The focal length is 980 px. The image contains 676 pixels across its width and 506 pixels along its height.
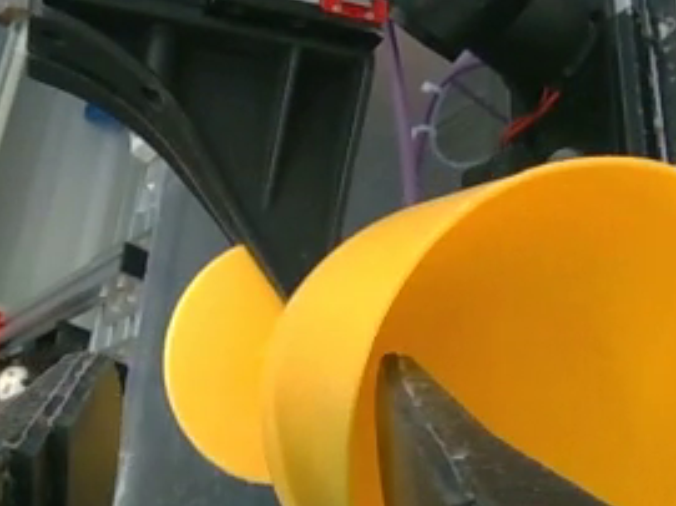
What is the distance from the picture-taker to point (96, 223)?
8.539 feet

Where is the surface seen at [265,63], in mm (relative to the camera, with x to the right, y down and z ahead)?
(-22, -56, 289)

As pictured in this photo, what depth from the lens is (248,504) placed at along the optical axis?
0.66 m

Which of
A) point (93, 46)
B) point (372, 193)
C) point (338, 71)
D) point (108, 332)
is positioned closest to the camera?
point (93, 46)

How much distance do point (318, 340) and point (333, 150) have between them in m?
0.14

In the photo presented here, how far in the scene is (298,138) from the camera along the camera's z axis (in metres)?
0.29

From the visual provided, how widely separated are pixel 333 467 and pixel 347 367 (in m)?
0.01

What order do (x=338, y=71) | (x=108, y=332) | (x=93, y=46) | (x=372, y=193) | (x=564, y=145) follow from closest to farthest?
1. (x=93, y=46)
2. (x=338, y=71)
3. (x=564, y=145)
4. (x=372, y=193)
5. (x=108, y=332)

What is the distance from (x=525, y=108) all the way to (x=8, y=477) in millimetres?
531

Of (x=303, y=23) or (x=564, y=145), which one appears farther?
(x=564, y=145)

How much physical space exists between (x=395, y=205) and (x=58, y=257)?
1.96m

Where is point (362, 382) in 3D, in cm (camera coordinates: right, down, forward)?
(0.4, 1.9, 14.5)

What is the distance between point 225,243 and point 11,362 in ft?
1.28

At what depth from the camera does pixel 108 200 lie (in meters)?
2.66

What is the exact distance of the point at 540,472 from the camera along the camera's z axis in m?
0.10

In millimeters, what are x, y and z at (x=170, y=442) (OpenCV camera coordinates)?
(-131, 148, 760)

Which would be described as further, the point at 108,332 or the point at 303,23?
the point at 108,332

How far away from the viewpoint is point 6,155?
246.7 centimetres

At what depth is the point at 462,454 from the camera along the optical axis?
9.8 cm

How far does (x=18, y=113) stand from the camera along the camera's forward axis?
2535mm

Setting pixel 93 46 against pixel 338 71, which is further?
pixel 338 71

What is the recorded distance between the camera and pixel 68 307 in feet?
3.22

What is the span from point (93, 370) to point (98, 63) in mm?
168
